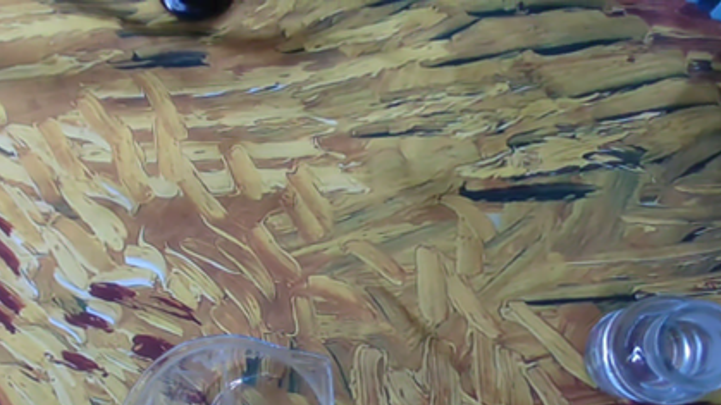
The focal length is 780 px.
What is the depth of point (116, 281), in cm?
41.5
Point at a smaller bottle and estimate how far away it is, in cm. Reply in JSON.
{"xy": [668, 343], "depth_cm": 31.3}
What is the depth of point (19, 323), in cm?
42.1
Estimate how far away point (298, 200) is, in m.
0.406
